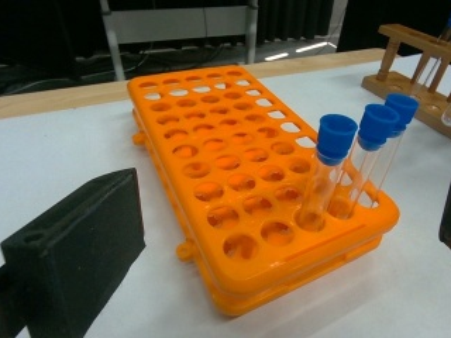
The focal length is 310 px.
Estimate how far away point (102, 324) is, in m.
0.172
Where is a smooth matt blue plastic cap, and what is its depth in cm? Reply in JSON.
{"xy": [337, 128], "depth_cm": 13.6}
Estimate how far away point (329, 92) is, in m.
0.426
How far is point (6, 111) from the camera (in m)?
0.356
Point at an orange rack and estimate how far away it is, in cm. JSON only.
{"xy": [230, 144], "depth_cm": 23.1}
